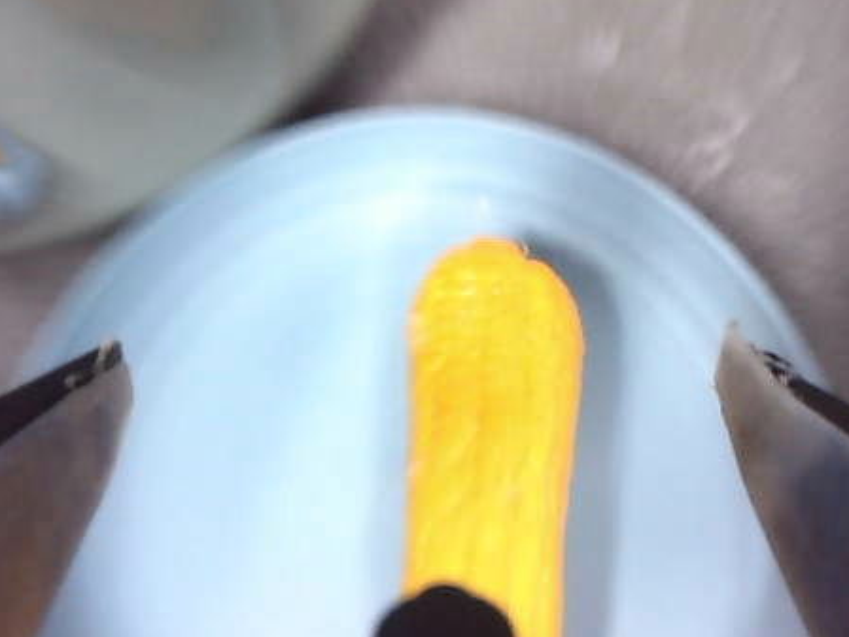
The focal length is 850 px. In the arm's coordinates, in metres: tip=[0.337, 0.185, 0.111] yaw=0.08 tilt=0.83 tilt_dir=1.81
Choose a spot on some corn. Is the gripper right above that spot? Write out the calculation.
Corn: pixel (492, 411)
Where the gripper would land: (471, 434)
Gap right in the picture ≈ 0.004 m
Gap up in the picture ≈ 0.005 m
Picture right, in the arm's axes = (cos(yaw), sin(yaw)) = (cos(0.08), sin(0.08)) = (0.997, 0.080)
Picture up, in the arm's axes = (-sin(yaw), cos(yaw)) = (-0.080, 0.997)
Move = gap right · picture right + gap up · picture up = 0.004 · (0.997, 0.080) + 0.005 · (-0.080, 0.997) = (0.004, 0.005) m
Target = tip + move = (0.337, 0.185) + (0.004, 0.005) = (0.341, 0.190) m
Length of the move = √(0.004² + 0.005²) = 0.006 m
Lined up (within 0.02 m)? 0.006 < 0.02, so yes
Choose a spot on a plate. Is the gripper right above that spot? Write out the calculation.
Plate: pixel (246, 377)
Where the gripper would land: (471, 434)
Gap right in the picture ≈ -0.066 m
Gap up in the picture ≈ 0.022 m
Picture right, in the arm's axes = (cos(yaw), sin(yaw)) = (cos(0.08), sin(0.08)) = (0.997, 0.080)
Picture up, in the arm's axes = (-sin(yaw), cos(yaw)) = (-0.080, 0.997)
Move = gap right · picture right + gap up · picture up = -0.066 · (0.997, 0.080) + 0.022 · (-0.080, 0.997) = (-0.068, 0.017) m
Target = tip + move = (0.337, 0.185) + (-0.068, 0.017) = (0.269, 0.202) m
Length of the move = √((-0.068)² + 0.017²) = 0.070 m
Lined up (within 0.02 m)? 0.070 ≥ 0.02, so no
